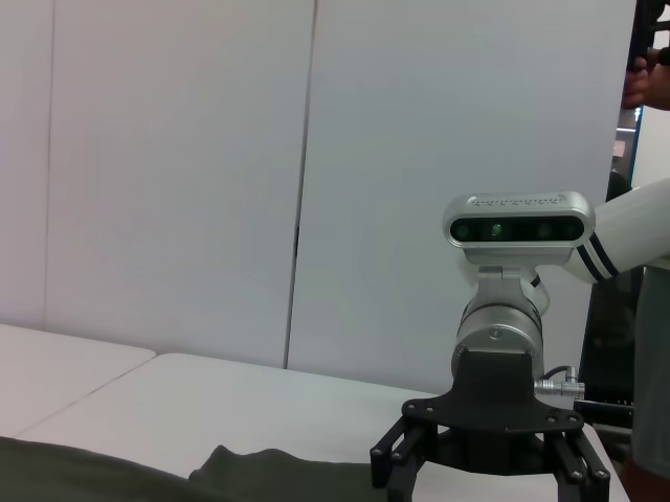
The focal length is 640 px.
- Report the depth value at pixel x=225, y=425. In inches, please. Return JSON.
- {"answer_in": 28}
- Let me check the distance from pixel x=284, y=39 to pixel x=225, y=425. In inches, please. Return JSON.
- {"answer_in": 20}
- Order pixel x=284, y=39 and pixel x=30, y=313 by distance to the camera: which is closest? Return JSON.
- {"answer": "pixel x=284, y=39"}
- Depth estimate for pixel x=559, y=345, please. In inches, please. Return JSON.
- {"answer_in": 33}
